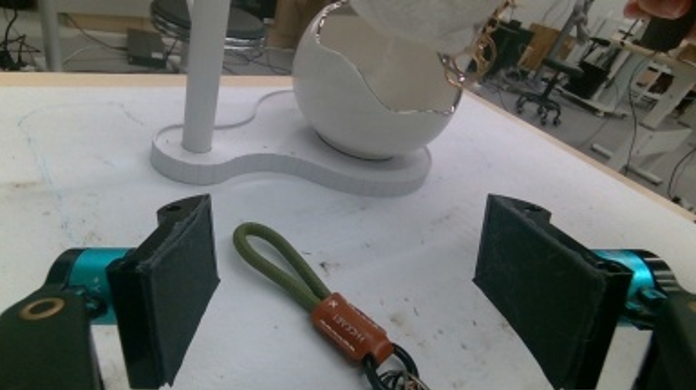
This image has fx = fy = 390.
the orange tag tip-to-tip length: 39 mm
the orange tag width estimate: 19 mm
